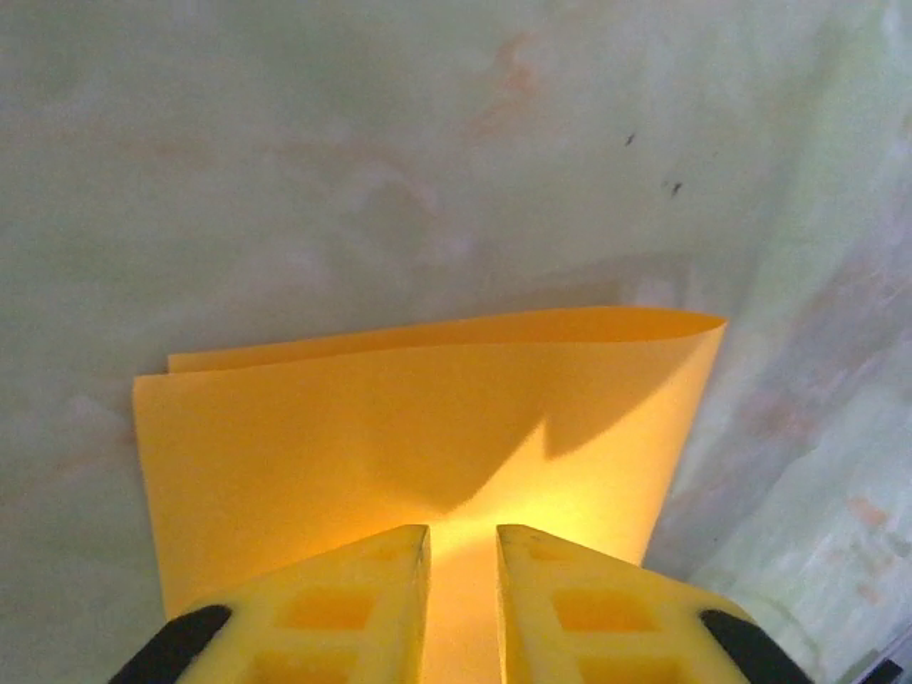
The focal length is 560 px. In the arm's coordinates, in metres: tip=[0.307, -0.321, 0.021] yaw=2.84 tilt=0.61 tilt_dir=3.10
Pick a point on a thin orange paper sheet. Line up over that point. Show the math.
Thin orange paper sheet: pixel (539, 419)
Going straight down, the gripper lands at: (448, 503)
Offset right in the picture ≈ 0.018 m
Offset up in the picture ≈ 0.013 m
Picture right, in the arm's axes = (cos(yaw), sin(yaw)) = (cos(2.84), sin(2.84)) = (-0.955, 0.297)
Picture up, in the arm's axes = (-sin(yaw), cos(yaw)) = (-0.297, -0.955)
Move = offset right × picture right + offset up × picture up = 0.018 × (-0.955, 0.297) + 0.013 × (-0.297, -0.955) = (-0.021, -0.007) m
Goal = tip + move = (0.307, -0.321) + (-0.021, -0.007) = (0.286, -0.328) m
Length of the move = √((-0.021)² + (-0.007)²) = 0.022 m
Lined up before the move (within 0.02 m)? 0.022 ≥ 0.02, so no
